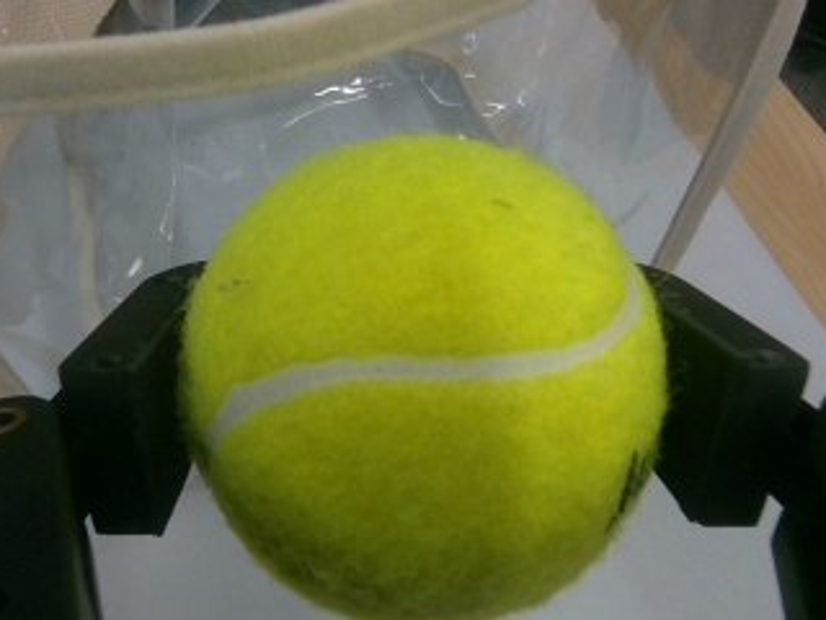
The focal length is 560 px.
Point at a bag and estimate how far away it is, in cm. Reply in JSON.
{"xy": [91, 133], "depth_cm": 33.8}
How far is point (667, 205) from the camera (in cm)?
31.1
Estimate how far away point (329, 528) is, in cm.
6.3
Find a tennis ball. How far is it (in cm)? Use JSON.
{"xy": [424, 378], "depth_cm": 6.0}
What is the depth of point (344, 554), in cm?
6.3
